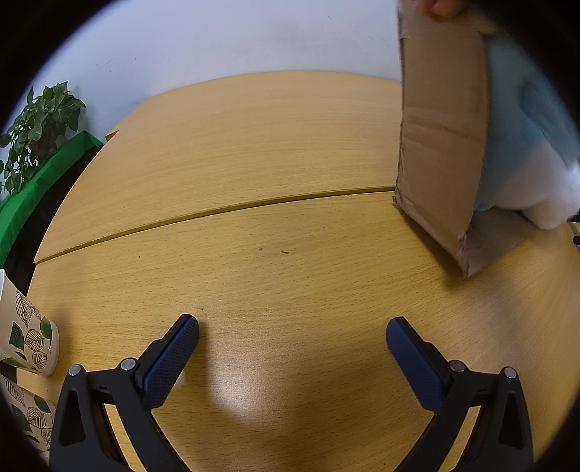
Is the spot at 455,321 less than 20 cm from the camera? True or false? True.
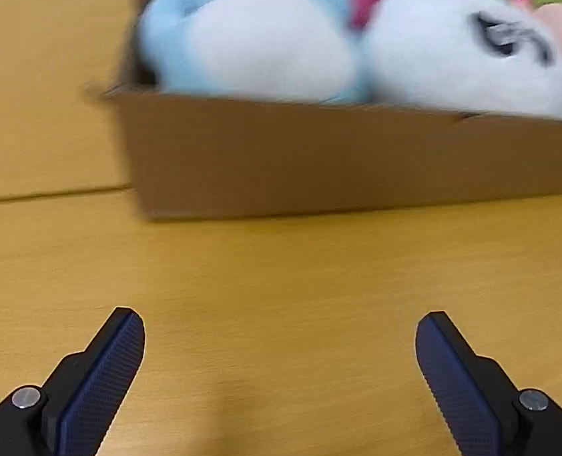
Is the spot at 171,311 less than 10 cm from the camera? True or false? False.
